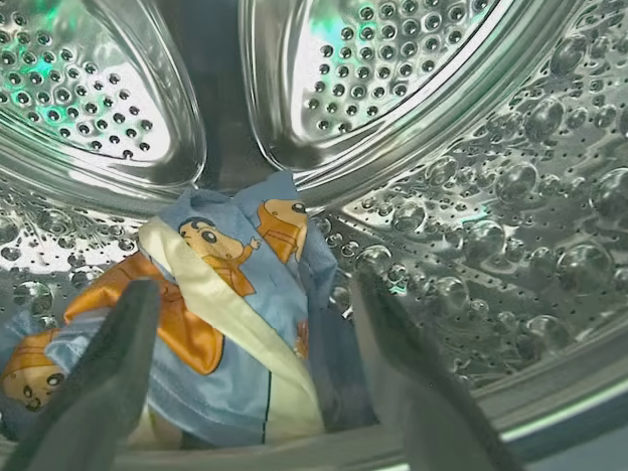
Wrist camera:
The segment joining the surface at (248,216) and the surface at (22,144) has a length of 19.5 centimetres.
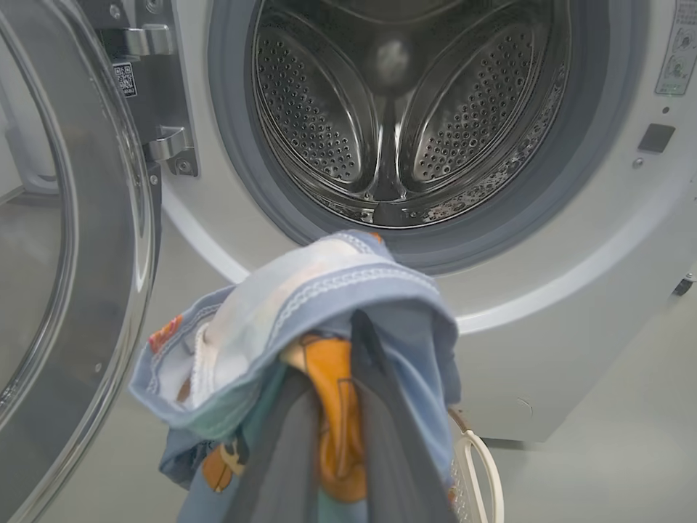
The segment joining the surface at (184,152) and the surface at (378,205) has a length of 27.8 centimetres.
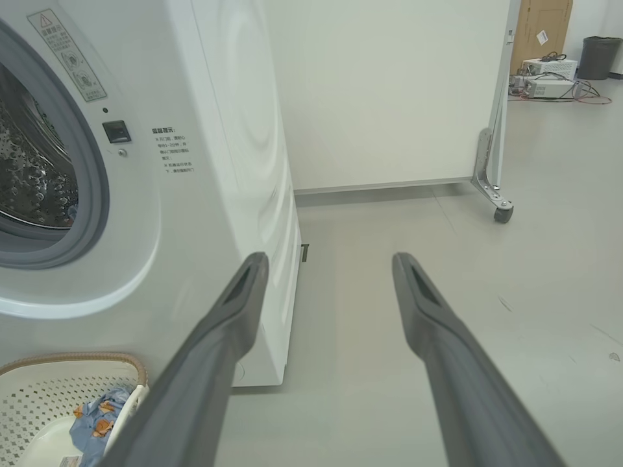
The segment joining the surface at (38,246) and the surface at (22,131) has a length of 27.9 centimetres.
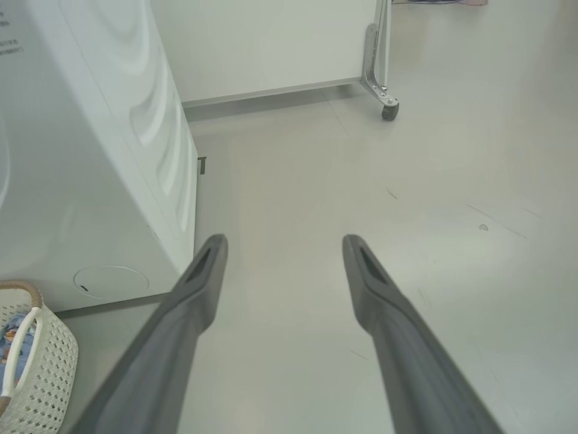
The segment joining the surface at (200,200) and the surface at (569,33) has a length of 201.8 centimetres.
